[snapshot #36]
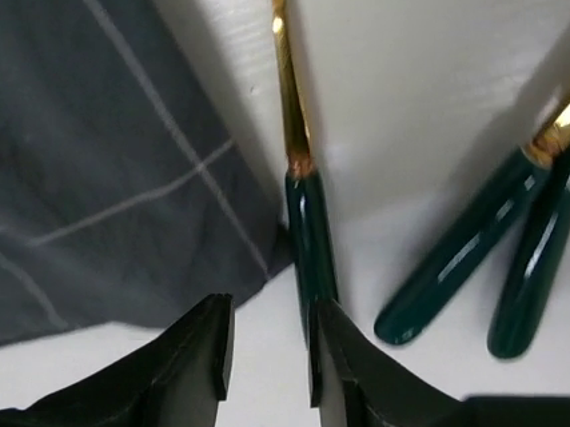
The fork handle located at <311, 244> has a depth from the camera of 158 mm.
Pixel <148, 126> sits 136 mm from the camera.
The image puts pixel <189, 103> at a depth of 135 mm.
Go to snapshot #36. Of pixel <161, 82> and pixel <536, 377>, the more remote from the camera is pixel <536, 377>.
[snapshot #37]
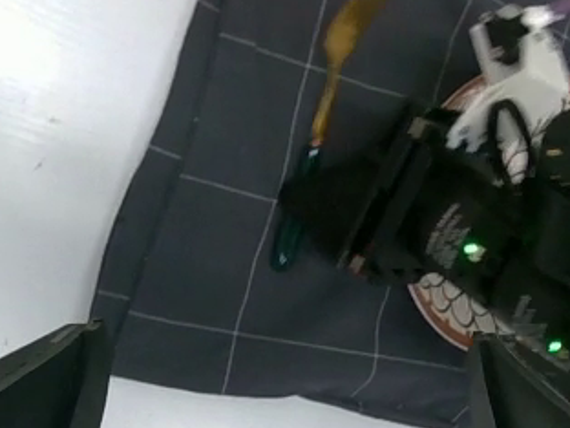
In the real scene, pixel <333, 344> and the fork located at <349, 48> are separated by 192 mm, point to point.
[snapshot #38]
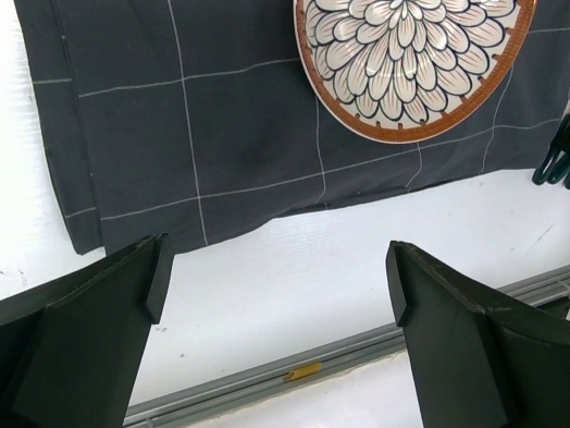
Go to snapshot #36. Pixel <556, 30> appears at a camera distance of 121 mm.
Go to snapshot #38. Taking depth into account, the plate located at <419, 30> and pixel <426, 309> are 280 mm apart.
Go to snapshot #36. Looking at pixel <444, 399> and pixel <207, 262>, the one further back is pixel <207, 262>.
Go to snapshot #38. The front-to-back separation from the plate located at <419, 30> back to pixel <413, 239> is 125 mm.
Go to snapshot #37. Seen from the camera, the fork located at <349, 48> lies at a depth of 467 mm.
